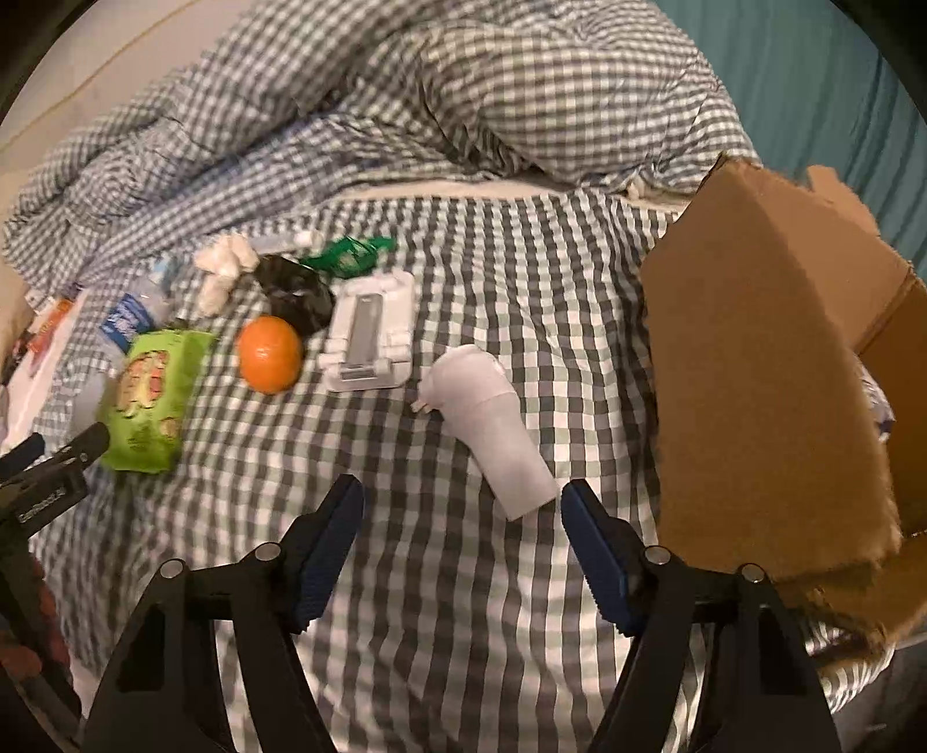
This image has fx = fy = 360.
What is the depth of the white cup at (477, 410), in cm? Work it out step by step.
Real span ≈ 10.1 cm
Opposite edges: (435, 362), (554, 499)
Span in the image = √((554 − 435)² + (499 − 362)²) = 181 px
Depth = focal length × real span / span in the image = 360 × 10.1 / 181 = 20.1 cm
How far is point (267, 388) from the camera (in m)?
0.225
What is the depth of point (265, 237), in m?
0.329
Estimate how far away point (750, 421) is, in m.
0.105
